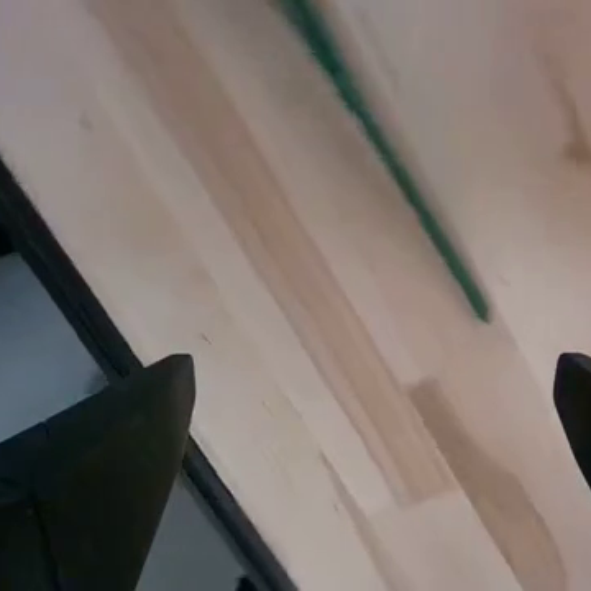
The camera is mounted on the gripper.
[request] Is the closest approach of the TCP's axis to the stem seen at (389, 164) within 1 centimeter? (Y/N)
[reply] N
